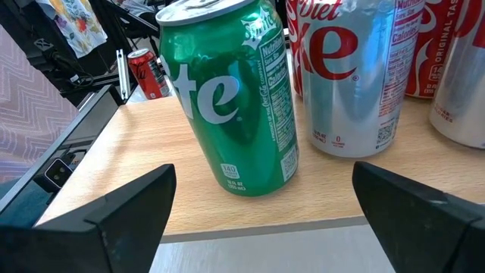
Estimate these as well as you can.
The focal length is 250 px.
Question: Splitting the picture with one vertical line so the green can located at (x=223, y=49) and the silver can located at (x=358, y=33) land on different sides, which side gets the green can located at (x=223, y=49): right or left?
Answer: left

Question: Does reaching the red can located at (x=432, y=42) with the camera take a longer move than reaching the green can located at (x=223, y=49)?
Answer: yes

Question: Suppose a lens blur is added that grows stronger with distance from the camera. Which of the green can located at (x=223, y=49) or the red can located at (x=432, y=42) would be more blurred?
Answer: the red can

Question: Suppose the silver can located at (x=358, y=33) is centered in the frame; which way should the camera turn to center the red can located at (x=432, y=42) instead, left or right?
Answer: right

